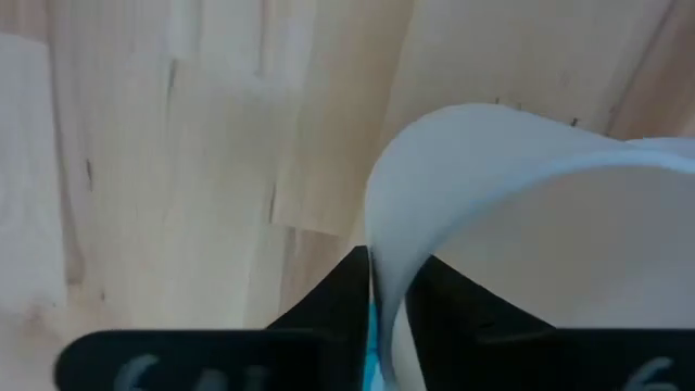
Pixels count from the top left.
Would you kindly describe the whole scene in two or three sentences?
The view looks down on a light wooden surface made of joined planks. A smooth white object with a curved, thin wall comes in from the right, and two black gripper fingers at the bottom sit on either side of its edge. A small patch of bright blue is visible near the fingers.

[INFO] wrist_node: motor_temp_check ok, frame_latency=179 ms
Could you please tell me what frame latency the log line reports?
The log line reports a frame latency of 179 ms.

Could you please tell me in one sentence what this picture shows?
A dark gripper is closed around the edge of a curved white object above a pale wooden surface.

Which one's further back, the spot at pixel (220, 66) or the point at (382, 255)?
The spot at pixel (220, 66).

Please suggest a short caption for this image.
Gripper holding a curved white edge

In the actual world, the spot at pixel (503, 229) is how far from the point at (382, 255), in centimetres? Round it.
9 cm.

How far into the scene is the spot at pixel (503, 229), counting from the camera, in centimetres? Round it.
16 cm.

